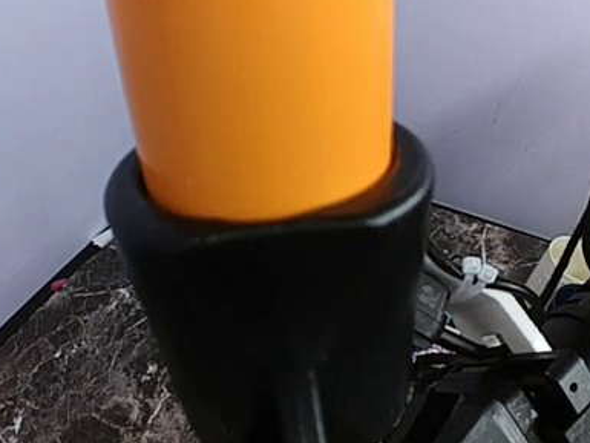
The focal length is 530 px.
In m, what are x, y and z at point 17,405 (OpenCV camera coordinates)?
(-0.289, 0.193, 0.475)

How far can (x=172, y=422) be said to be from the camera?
1.603ft

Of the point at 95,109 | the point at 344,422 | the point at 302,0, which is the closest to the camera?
the point at 302,0

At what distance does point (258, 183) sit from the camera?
2.03 inches

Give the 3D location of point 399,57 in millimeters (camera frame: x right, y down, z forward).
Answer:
(161, -253, 777)

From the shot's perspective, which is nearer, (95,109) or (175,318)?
(175,318)

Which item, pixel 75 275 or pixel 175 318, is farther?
pixel 75 275

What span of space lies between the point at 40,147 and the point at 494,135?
652 millimetres

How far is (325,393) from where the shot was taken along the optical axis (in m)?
0.06

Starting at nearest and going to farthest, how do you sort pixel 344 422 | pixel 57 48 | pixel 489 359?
pixel 344 422, pixel 489 359, pixel 57 48

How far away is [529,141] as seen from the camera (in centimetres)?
76.2

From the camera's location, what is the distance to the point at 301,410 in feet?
0.20

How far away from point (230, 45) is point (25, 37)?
21.47 inches

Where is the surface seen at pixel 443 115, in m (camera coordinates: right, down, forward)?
(0.236, -0.167, 0.801)

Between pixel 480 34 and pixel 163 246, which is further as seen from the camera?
pixel 480 34

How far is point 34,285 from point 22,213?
0.344 ft

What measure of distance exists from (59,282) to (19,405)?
18.2 cm

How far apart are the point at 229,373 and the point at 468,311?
14.7 cm

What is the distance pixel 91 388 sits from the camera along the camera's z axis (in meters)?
0.51

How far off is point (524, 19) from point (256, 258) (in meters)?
0.75

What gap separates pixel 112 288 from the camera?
618 millimetres

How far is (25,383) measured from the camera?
1.628ft

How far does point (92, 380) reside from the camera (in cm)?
51.4
